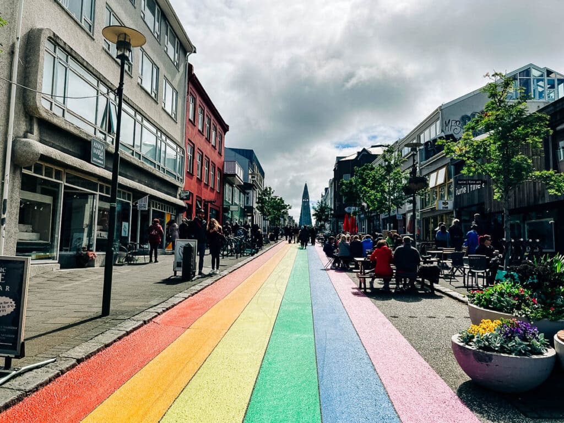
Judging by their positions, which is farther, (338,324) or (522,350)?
(338,324)

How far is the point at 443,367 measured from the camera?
4.44m

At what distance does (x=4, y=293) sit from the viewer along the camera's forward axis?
396cm

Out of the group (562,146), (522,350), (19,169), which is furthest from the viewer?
(562,146)

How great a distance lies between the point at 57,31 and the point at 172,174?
39.0 feet

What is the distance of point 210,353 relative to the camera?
4922mm

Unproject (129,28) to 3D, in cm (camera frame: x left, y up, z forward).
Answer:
(243, 291, 638)

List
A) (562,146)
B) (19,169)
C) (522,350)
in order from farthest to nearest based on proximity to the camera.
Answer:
(562,146) → (19,169) → (522,350)

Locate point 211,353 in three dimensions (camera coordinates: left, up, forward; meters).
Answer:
(0.86, -1.75, 4.90)

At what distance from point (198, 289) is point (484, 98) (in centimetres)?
3424

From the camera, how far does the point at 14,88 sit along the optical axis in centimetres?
992

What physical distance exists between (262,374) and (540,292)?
3.27 metres

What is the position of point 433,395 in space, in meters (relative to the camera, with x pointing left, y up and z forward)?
(-1.39, -1.69, 3.67)

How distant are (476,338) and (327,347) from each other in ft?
6.56

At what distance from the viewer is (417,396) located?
365 cm

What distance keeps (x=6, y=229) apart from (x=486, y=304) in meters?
10.5

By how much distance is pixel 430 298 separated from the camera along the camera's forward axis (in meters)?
9.28

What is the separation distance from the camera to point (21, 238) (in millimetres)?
10383

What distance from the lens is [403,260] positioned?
9.91 metres

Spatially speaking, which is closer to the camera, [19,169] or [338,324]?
[338,324]

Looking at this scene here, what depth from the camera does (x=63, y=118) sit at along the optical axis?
11.6 meters

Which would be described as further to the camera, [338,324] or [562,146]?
[562,146]

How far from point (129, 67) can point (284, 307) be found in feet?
45.9
